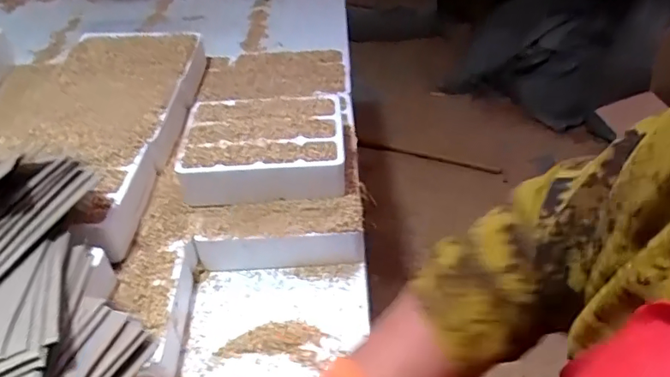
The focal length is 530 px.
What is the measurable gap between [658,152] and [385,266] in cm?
150.2

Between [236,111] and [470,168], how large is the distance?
1.770 m

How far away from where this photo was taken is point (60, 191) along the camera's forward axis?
618 mm

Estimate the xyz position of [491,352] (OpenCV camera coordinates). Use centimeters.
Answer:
(10.4, 10.9, 34.8)

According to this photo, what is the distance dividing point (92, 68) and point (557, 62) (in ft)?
6.421

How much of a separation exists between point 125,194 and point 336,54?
64.4cm

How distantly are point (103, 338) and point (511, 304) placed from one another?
0.378 meters

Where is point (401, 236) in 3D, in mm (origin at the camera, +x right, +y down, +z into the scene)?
(240, 172, 1898)

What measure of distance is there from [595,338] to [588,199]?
0.076 metres

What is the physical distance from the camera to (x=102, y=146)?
801mm

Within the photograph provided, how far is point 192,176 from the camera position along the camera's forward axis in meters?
0.765

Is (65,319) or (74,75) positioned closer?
(65,319)

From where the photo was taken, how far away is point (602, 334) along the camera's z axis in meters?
0.269

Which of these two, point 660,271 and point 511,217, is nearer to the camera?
point 660,271

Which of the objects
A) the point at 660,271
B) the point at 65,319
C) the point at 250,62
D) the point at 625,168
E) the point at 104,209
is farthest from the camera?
the point at 250,62

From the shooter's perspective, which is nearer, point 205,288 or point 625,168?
point 625,168

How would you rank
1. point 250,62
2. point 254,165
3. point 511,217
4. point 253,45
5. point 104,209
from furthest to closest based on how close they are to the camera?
point 253,45
point 250,62
point 254,165
point 104,209
point 511,217

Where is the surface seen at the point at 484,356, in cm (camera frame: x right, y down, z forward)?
(9.9, 11.1, 34.8)

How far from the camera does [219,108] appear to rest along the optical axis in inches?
35.09

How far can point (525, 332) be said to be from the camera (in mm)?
351

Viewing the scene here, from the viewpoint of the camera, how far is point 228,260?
79.7cm

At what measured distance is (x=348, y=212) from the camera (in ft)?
2.578

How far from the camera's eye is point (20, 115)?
893 millimetres
